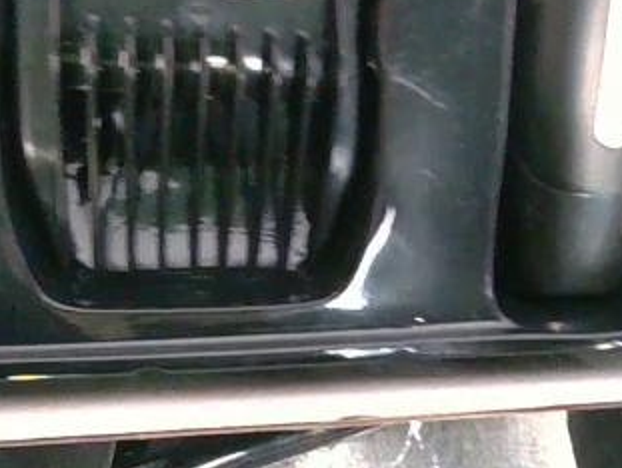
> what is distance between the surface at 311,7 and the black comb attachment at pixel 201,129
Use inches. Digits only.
0.9
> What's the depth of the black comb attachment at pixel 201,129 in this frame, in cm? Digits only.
10.9
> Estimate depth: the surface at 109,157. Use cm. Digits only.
10.8
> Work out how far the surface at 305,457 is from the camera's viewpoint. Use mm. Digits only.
169
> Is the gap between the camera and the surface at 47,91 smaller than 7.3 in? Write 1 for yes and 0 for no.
1
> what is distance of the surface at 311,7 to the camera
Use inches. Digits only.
4.4
